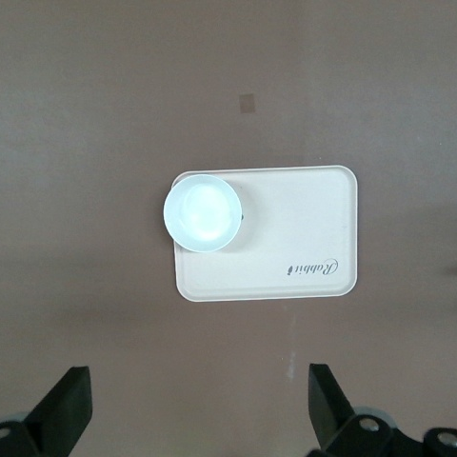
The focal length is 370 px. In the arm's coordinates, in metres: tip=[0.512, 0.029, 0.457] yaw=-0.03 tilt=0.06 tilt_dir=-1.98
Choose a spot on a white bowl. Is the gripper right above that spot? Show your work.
White bowl: pixel (204, 213)
Going straight down, the gripper lands at: (224, 233)
Offset right in the picture ~ -0.032 m
Offset up in the picture ~ 0.031 m
Picture right, in the arm's axes = (cos(yaw), sin(yaw)) = (cos(-0.03), sin(-0.03)) = (1.000, -0.030)
Picture up, in the arm's axes = (-sin(yaw), cos(yaw)) = (0.030, 1.000)
Move = offset right * picture right + offset up * picture up = -0.032 * (1.000, -0.030) + 0.031 * (0.030, 1.000) = (-0.031, 0.032) m
New position = tip + move = (0.512, 0.029) + (-0.031, 0.032) = (0.481, 0.061) m
Length of the move = sqrt((-0.031)**2 + 0.032**2) = 0.045 m
Lined up (within 0.02 m)? 0.045 >= 0.02, so no
